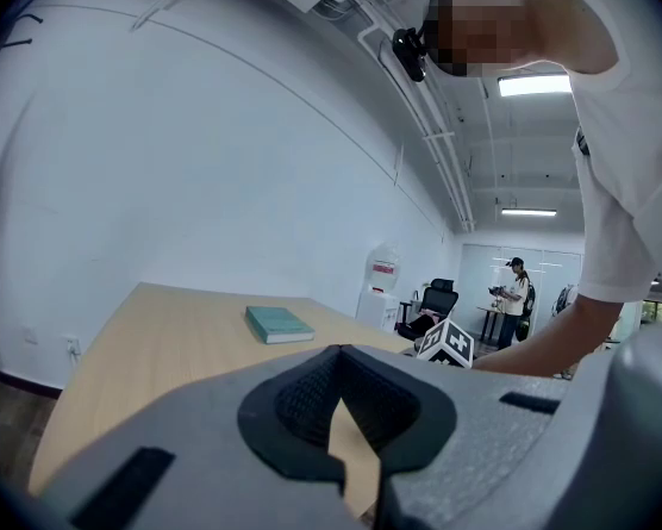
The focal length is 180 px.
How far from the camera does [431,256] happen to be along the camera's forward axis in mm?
3147

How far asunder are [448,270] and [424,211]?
2.500 metres

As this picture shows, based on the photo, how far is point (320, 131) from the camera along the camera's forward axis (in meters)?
1.171

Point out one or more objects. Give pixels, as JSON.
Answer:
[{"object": "person", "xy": [511, 301]}]

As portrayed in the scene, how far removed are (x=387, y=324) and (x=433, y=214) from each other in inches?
98.88

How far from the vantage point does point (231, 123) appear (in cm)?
76.6

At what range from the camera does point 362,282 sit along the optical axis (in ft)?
5.709

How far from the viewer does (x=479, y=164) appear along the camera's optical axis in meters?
2.805

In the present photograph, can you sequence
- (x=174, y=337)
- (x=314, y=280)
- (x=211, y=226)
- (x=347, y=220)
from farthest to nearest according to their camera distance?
1. (x=347, y=220)
2. (x=314, y=280)
3. (x=211, y=226)
4. (x=174, y=337)

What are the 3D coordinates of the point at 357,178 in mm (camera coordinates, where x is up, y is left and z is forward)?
(788, -240, 1513)

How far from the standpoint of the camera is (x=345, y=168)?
140.1 centimetres

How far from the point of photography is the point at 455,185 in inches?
97.55

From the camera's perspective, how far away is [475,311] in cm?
381.0

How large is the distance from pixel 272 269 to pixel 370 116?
1840 millimetres

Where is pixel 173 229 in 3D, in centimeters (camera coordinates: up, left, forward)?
(16.4, 75.4, 69.4)

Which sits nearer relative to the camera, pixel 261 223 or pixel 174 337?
pixel 174 337

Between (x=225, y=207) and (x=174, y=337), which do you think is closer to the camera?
(x=174, y=337)

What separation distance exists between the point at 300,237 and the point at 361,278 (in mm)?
782
